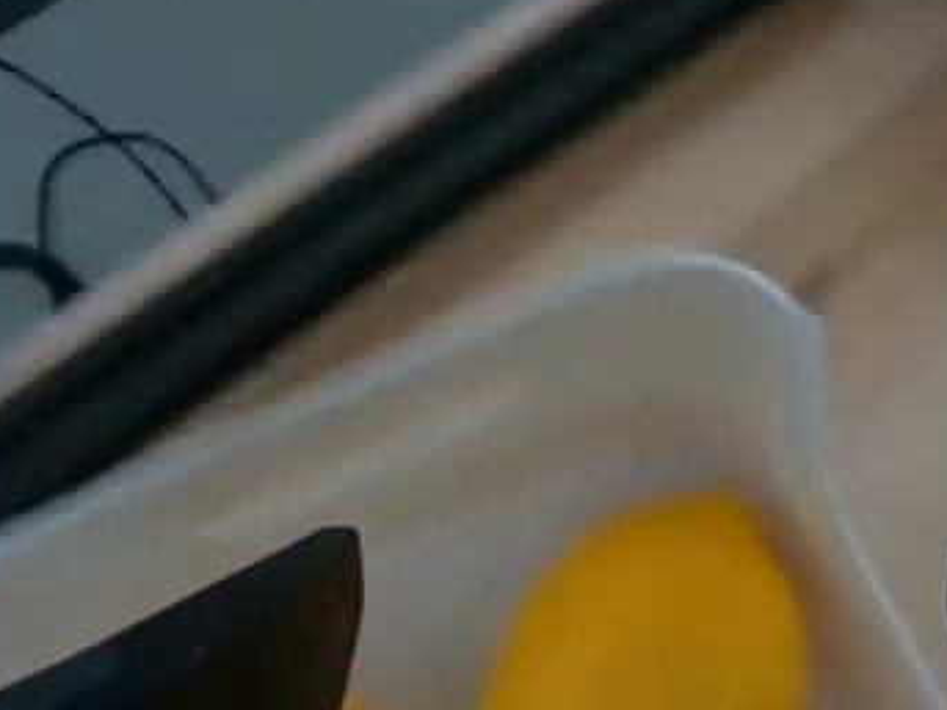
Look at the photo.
Based on the wrist camera, what up or down move of the end effector aligns it with the yellow fruit seen at x=644, y=708, in mm? Answer in JSON. Positive means up.
Answer:
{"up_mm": -36}
Relative to my fingertips, how far to the side is the yellow fruit seen at x=644, y=708, in mm? Answer in JSON. Count right as positive.
Answer:
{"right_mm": -2}
What's the remaining forward stroke to the yellow fruit seen at x=644, y=708, in mm? Answer in JSON.
Answer:
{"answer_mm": 22}
